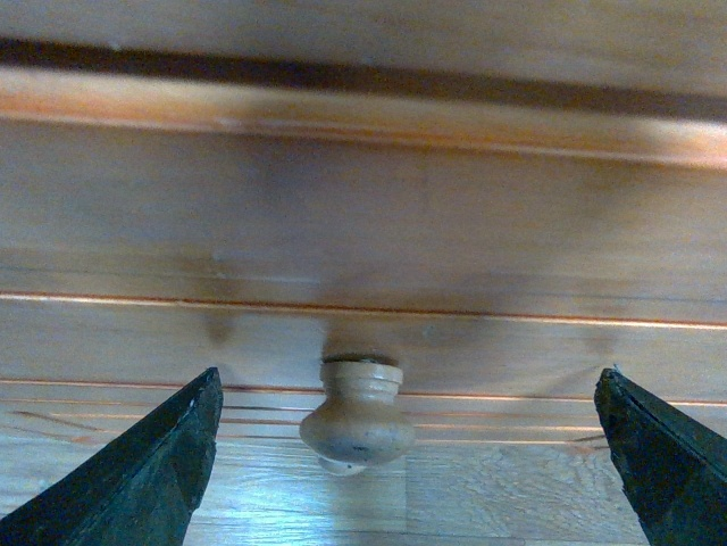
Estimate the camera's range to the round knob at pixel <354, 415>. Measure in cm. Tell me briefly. From the lens, the round knob at pixel <354, 415> is about 9.2 cm away.
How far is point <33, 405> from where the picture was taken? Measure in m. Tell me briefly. In camera coordinates, point <33, 405> has a depth of 0.156 m.
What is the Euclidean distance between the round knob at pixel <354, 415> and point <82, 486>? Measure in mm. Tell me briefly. The estimated distance from point <82, 486> to the round knob at pixel <354, 415> is 47 mm.
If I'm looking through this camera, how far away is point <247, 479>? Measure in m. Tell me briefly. The distance from the camera to point <247, 479> is 0.384 m.
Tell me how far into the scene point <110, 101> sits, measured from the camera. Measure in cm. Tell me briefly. From the viewpoint of this photo, point <110, 101> is 4.5 cm away.
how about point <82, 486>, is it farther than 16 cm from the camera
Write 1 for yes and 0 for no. 0
